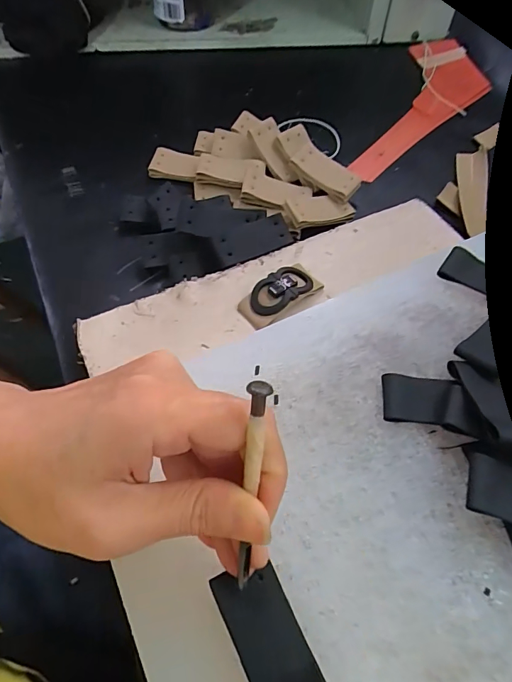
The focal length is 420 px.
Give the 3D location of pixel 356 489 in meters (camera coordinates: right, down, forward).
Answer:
(0.050, 0.075, 0.213)

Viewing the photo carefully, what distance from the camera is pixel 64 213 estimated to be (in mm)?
386

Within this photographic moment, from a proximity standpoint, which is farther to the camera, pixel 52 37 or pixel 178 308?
pixel 52 37

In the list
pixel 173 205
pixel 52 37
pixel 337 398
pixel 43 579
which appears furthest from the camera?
pixel 52 37

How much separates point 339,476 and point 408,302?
5.01 inches

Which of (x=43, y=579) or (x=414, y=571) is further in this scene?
(x=43, y=579)

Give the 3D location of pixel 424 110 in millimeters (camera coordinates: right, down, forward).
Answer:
(193, -264, 484)

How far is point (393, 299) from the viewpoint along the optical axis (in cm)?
28.0

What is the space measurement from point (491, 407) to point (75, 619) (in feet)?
0.963

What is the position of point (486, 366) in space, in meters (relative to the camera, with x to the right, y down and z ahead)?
(0.130, 0.014, 0.240)

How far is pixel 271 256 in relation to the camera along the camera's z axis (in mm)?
326

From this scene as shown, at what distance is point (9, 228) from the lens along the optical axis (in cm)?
142.2

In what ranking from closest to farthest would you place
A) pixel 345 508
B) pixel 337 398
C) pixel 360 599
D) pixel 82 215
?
pixel 360 599
pixel 345 508
pixel 337 398
pixel 82 215

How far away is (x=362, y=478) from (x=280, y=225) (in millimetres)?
202

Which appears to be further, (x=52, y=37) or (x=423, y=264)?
(x=52, y=37)

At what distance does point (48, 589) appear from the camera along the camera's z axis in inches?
11.43

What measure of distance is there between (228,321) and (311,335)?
6.0cm

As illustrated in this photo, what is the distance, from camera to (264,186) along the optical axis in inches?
14.90

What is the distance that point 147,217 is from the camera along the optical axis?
1.194 feet

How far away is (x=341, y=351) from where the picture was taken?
25.7cm

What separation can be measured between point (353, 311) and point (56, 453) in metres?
0.194

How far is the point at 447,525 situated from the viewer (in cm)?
20.4

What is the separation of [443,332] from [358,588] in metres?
0.156
